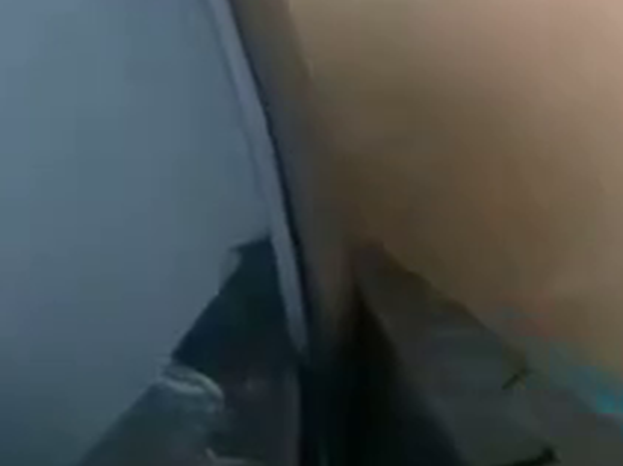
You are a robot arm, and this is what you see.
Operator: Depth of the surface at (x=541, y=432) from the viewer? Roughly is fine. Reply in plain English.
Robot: The camera is 7 cm from the surface at (x=541, y=432).
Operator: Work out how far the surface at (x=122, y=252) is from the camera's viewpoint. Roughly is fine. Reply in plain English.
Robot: It's 13 cm away.
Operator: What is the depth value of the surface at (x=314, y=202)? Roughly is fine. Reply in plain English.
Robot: 9 cm from the camera.
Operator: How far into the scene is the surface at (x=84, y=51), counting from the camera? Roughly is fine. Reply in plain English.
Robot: 12 cm, roughly.
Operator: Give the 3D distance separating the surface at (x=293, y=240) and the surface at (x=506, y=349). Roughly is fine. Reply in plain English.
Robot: I'd say 2 cm.
